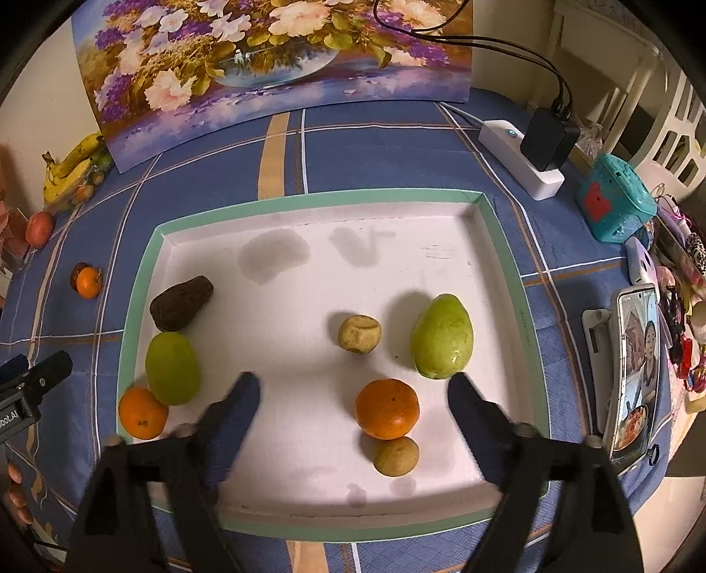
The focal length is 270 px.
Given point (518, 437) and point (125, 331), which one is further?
point (125, 331)

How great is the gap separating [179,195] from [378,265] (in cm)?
24.1

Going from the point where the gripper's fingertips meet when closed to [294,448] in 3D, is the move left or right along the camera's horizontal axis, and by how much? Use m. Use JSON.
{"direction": "left", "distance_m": 0.037}

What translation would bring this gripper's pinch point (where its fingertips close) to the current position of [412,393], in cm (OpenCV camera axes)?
(3.3, 1.4, 1.2)

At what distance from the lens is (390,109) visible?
0.972ft

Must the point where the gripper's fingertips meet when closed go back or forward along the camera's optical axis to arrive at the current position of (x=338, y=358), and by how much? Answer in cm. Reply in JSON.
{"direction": "forward", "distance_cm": 4.4}

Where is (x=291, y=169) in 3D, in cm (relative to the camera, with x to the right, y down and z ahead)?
(-6.0, -13.2, 24.0)

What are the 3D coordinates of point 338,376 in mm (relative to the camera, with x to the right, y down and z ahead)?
(-9, 47, 169)

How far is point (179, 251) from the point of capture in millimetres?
215

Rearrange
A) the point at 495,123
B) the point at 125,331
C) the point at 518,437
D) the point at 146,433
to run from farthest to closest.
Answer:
the point at 495,123, the point at 125,331, the point at 146,433, the point at 518,437

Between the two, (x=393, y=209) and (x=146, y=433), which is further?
(x=393, y=209)

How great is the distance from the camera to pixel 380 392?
13.9cm

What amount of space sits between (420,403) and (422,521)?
7.9 centimetres

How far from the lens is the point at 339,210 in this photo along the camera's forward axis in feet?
0.68

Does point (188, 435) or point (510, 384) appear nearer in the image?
point (188, 435)

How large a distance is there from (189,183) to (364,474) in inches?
13.11

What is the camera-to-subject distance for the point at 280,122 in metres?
0.29

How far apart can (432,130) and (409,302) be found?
0.24 m

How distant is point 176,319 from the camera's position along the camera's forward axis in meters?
0.17

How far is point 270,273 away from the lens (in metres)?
0.20

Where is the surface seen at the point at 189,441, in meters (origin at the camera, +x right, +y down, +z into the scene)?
(-0.048, 0.041, 0.062)

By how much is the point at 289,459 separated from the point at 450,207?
8.87 inches

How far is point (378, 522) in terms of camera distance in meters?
0.12

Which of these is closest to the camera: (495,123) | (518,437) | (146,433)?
(518,437)

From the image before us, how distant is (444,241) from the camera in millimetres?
206

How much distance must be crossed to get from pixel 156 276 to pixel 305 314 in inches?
5.78

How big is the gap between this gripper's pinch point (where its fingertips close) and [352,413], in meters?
0.04
